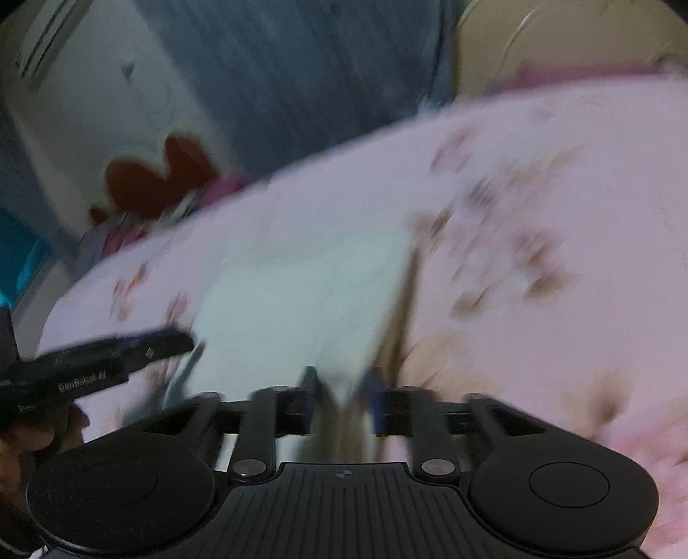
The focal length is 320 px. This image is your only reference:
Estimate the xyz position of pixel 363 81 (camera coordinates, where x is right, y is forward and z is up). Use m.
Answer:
(0.088, 1.180, 0.951)

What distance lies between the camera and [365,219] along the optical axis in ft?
1.072

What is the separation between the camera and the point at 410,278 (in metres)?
0.251

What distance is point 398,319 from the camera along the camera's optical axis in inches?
8.71

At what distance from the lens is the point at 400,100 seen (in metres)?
1.233

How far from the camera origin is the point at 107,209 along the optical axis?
1.813 metres

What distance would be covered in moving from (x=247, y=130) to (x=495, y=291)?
1565 millimetres

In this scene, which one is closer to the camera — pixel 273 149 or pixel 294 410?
pixel 294 410

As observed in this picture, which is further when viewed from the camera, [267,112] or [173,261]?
[267,112]

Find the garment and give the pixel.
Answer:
(301, 301)

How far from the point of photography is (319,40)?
1.037 metres

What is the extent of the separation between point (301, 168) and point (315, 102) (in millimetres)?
1048

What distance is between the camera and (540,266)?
0.201 metres

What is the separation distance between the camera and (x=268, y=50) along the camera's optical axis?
108.2 cm

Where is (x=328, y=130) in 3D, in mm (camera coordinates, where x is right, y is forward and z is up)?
(-75, 1380, 794)

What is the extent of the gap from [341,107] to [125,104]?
130.3 centimetres

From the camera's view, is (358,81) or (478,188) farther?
(358,81)

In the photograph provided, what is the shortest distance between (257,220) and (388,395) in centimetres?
38.7
